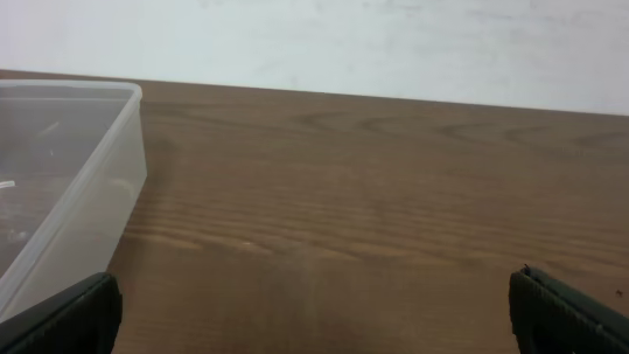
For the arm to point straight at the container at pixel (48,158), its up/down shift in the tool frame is 0.107 m down.
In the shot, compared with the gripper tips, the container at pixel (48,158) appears higher.
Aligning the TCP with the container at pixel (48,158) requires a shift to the left.
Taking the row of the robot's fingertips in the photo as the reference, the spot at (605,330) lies below it.
